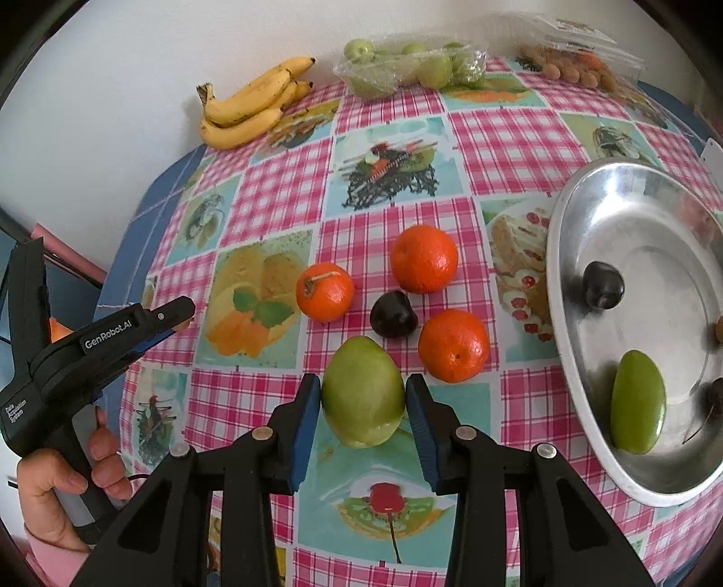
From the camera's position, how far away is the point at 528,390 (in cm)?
12.6

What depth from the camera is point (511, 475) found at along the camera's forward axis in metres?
0.061

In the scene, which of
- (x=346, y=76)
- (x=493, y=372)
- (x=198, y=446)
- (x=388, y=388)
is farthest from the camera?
(x=346, y=76)

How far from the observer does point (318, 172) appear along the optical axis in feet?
0.807

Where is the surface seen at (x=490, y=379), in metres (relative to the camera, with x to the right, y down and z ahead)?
(0.071, 0.038, 0.136)

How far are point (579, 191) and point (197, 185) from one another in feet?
1.555

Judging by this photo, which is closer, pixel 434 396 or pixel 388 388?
pixel 388 388

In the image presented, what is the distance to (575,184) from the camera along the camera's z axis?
11.9 centimetres

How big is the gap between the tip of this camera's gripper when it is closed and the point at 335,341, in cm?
5.3

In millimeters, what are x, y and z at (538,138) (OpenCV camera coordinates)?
(161, -155, 175)

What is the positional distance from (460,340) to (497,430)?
0.057m

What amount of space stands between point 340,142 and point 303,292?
0.618 feet

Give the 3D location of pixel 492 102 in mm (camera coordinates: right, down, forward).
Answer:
(140, -220, 206)

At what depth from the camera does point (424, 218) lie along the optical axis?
0.185m

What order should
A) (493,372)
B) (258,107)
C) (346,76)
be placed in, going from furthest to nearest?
(258,107) → (346,76) → (493,372)

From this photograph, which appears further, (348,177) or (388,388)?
(348,177)

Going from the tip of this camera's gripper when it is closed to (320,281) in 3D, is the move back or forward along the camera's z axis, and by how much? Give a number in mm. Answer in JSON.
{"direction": "forward", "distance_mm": 30}

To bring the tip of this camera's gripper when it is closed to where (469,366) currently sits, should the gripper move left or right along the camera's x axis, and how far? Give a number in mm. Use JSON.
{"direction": "right", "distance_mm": 50}

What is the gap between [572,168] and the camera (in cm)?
15.6

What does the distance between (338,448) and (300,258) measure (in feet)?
0.467

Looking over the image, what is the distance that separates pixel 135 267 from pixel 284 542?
46.2cm

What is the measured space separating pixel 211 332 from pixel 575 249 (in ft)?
0.944

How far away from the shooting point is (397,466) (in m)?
0.136

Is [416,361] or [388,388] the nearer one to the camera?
[388,388]

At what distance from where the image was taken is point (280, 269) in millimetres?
216

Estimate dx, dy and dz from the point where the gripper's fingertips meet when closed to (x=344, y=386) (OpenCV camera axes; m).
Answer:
(-0.008, -0.005, -0.017)

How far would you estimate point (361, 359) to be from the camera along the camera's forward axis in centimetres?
11.8
